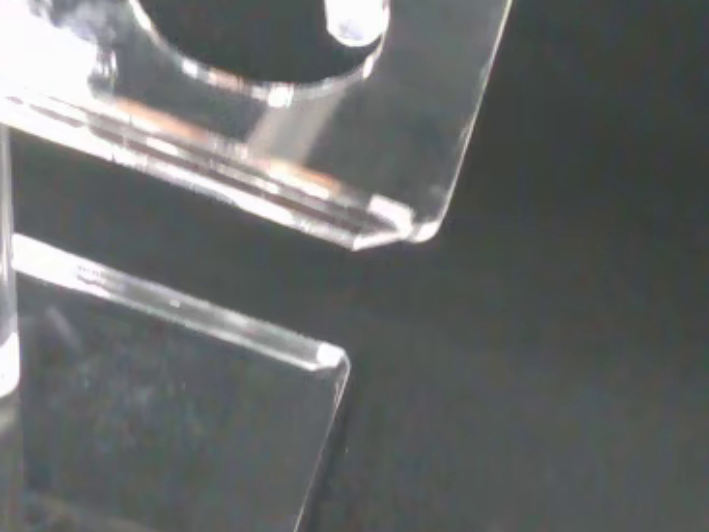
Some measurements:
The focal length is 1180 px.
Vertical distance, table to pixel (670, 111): 0.000m
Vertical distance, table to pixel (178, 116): 0.184m
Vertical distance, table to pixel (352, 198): 0.184m
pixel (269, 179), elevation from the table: 0.183m
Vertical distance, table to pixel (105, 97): 0.183m
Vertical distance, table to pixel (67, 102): 0.182m
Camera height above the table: 0.341m
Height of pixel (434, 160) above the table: 0.187m
